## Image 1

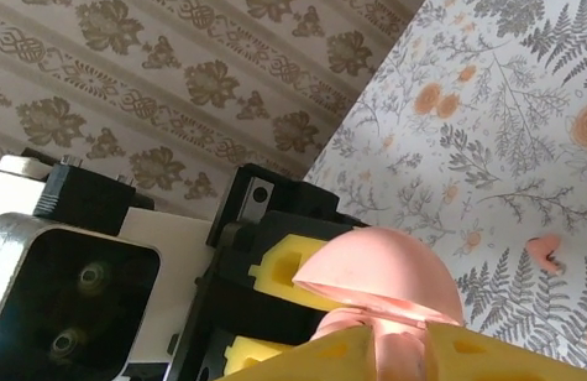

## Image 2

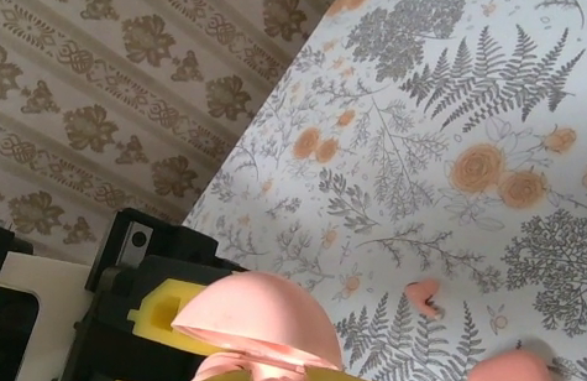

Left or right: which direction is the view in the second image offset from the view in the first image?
right
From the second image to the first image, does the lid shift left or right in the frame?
right
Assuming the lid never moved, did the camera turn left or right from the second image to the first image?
left
